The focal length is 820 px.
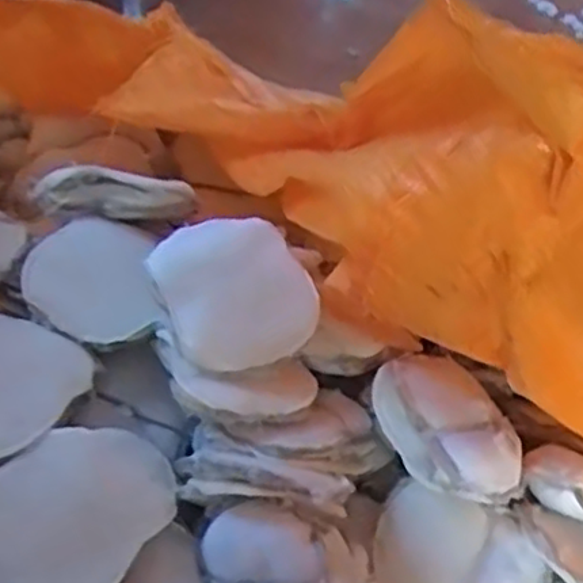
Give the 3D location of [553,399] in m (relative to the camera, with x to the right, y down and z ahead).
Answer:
(0.230, 0.094, 0.698)

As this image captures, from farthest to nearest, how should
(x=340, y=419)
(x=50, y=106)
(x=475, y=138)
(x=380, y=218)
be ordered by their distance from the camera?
(x=50, y=106)
(x=340, y=419)
(x=380, y=218)
(x=475, y=138)

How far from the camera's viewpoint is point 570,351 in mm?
638

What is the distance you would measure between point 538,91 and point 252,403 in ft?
1.42

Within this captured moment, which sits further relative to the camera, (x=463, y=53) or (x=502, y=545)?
(x=502, y=545)

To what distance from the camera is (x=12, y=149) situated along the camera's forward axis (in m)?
1.09

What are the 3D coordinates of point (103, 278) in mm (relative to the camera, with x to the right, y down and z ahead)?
(-186, -12, 844)

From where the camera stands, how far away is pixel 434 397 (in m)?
0.80

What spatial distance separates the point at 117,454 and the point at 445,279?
1.205 feet

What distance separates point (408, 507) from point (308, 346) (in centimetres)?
19.5

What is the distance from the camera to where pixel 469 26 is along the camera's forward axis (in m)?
0.44

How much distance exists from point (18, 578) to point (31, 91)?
604 millimetres

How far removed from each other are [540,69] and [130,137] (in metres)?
0.70

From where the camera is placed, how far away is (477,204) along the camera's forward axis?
0.51m

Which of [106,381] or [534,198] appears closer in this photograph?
[534,198]

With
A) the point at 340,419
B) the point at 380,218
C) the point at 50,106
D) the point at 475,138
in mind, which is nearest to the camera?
the point at 475,138

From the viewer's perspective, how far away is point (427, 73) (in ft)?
2.09

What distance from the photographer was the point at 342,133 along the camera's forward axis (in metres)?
0.74

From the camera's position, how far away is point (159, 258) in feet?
2.73

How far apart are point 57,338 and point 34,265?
3.36 inches

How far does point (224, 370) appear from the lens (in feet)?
2.58

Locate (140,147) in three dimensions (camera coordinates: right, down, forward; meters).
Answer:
(-0.186, -0.178, 1.056)

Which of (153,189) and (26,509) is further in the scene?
(153,189)
